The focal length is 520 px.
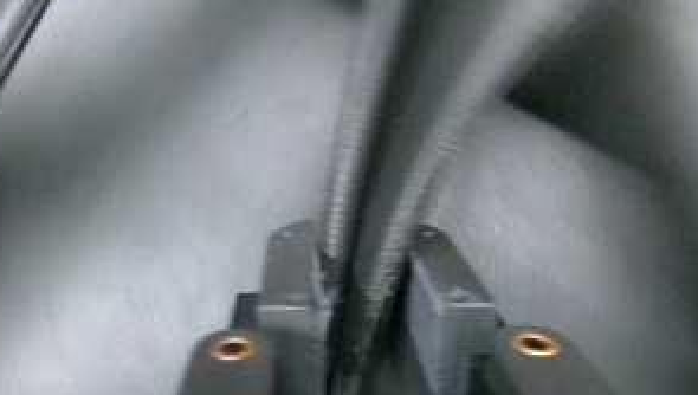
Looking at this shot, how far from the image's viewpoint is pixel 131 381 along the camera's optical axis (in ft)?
0.429

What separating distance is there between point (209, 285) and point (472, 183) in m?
0.072

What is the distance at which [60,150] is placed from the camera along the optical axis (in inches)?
5.66

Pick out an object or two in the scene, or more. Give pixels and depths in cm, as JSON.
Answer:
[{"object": "footbed", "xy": [145, 180], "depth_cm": 14.1}]

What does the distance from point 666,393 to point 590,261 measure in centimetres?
3.3

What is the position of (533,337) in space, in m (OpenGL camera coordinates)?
(0.026, -0.020, -0.073)

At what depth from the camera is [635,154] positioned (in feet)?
0.425

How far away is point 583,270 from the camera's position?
5.00 inches

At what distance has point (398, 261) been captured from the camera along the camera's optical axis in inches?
3.78

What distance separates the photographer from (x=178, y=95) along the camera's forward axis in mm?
141

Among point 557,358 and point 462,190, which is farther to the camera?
point 462,190

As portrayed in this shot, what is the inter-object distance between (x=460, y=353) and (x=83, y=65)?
0.125 meters

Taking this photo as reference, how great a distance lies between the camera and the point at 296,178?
0.132 metres

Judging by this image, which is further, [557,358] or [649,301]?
[649,301]

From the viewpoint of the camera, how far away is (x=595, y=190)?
0.429 ft

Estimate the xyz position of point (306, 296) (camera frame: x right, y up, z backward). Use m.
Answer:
(-0.007, -0.015, -0.079)

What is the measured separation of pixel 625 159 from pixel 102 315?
0.142 m
